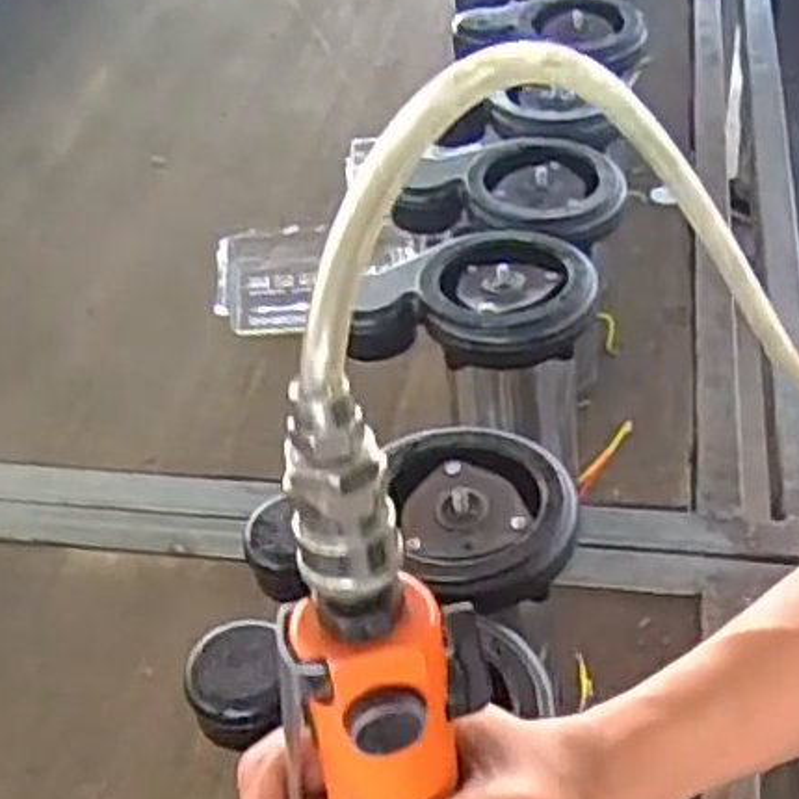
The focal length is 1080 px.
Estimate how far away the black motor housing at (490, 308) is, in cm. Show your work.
Edge pixels: (361, 293), (598, 308)
Physical span ≈ 15.6 cm
Span in pixels = √((598 − 361)² + (308 − 293)²) = 237 px
Depth = focal length × physical span ÷ span in pixels = 1080 × 15.6 ÷ 237 = 71.1 cm
